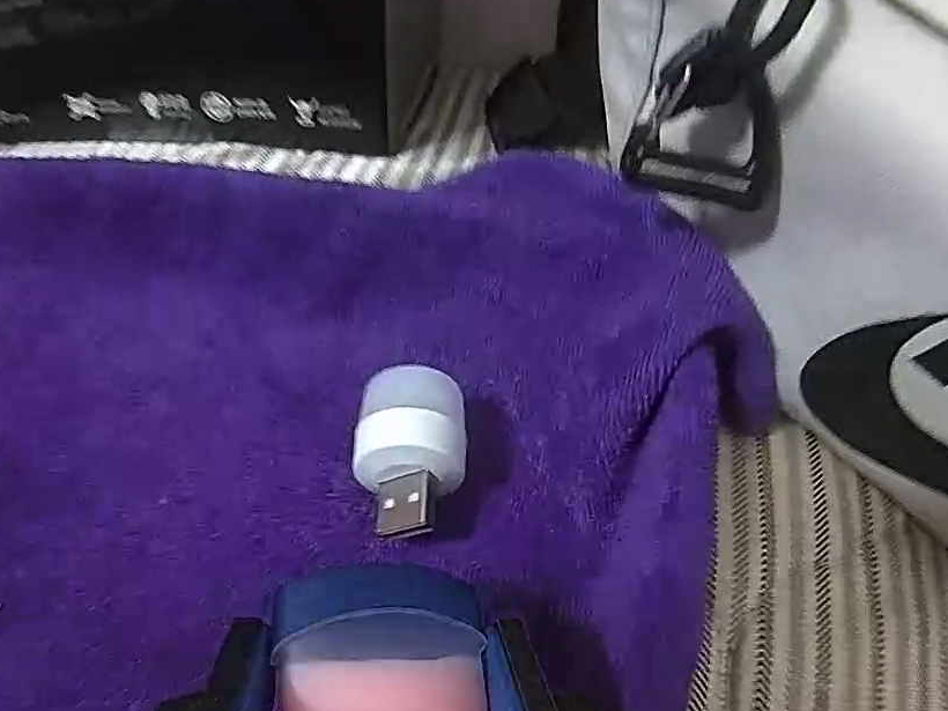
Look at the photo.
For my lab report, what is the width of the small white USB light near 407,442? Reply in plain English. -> Width-wise, the small white USB light near 407,442 comes in at 23 mm.
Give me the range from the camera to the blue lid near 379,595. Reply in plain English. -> In this image, the depth of the blue lid near 379,595 is roughly 112 mm.
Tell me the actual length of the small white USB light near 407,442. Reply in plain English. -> From one end to the other, the small white USB light near 407,442 is roughly 36 mm.
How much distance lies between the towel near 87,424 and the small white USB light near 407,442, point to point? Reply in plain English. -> The vector from the towel near 87,424 to the small white USB light near 407,442 has a length of 86 mm.
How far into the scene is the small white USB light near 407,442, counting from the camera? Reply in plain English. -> The camera is separated from the small white USB light near 407,442 by 141 mm.
